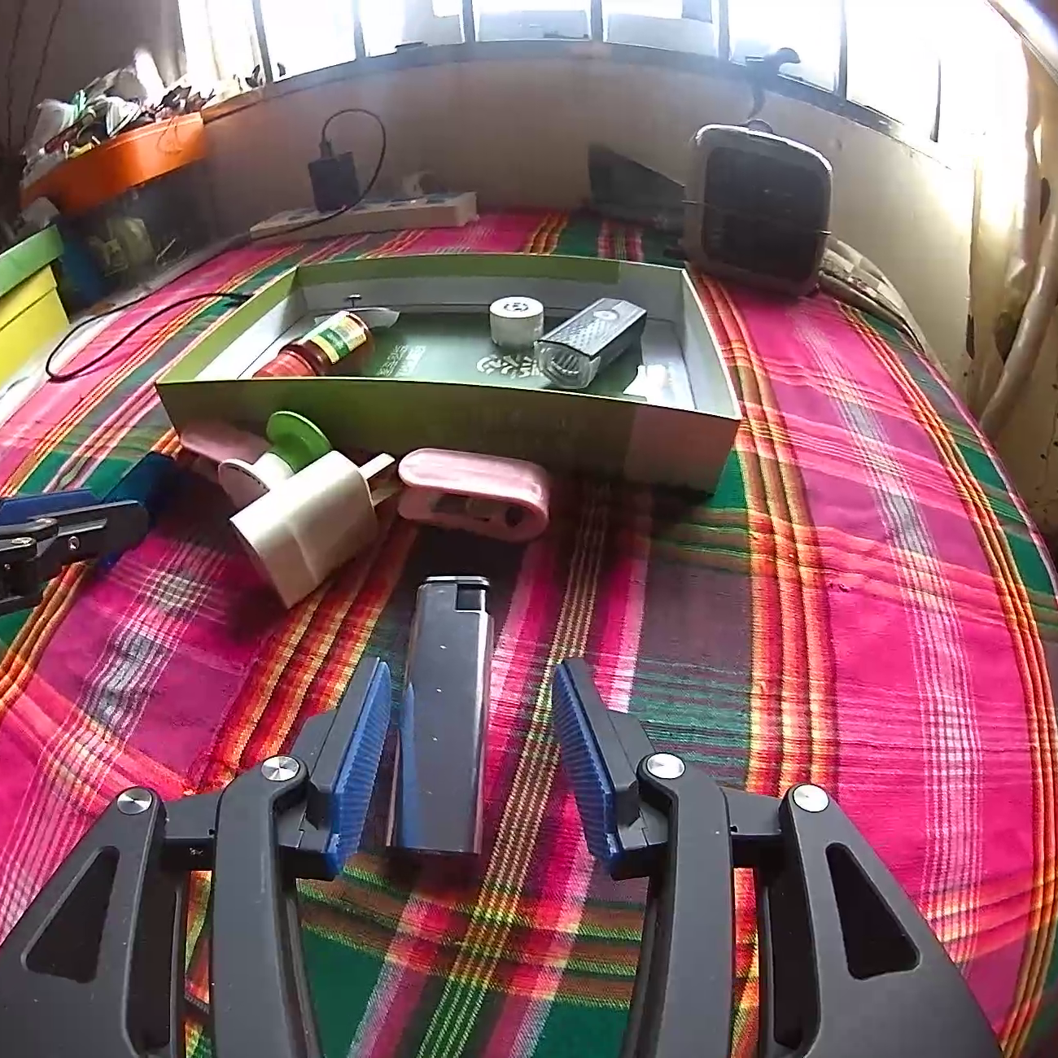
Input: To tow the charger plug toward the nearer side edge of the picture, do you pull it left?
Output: yes
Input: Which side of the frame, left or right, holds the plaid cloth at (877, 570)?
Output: right
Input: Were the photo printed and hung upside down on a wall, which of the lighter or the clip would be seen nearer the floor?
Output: the clip
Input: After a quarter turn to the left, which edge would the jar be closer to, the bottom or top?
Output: bottom
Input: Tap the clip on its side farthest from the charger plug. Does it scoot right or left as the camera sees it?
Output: left
